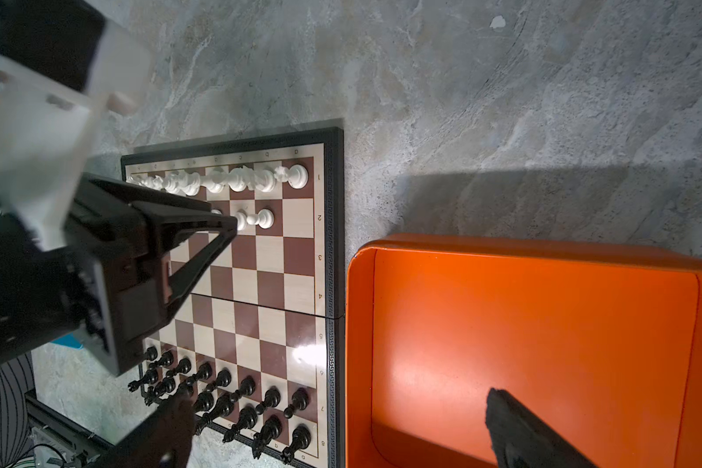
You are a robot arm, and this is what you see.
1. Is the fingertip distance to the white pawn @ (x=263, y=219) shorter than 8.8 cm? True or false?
false
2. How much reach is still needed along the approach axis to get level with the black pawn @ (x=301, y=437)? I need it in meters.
0.102 m
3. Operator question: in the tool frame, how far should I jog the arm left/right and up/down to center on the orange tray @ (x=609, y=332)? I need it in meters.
right by 0.164 m and down by 0.040 m
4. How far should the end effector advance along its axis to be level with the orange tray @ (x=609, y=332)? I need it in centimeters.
7.2 cm
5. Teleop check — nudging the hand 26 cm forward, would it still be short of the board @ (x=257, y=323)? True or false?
false
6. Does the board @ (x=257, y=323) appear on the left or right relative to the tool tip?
left
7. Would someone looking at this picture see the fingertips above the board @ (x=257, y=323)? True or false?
false
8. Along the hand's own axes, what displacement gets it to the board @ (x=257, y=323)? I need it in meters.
left by 0.074 m, down by 0.109 m and forward by 0.159 m
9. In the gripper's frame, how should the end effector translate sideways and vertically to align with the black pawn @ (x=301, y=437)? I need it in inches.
left by 1.2 in and down by 7.1 in
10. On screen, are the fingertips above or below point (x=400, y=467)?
above
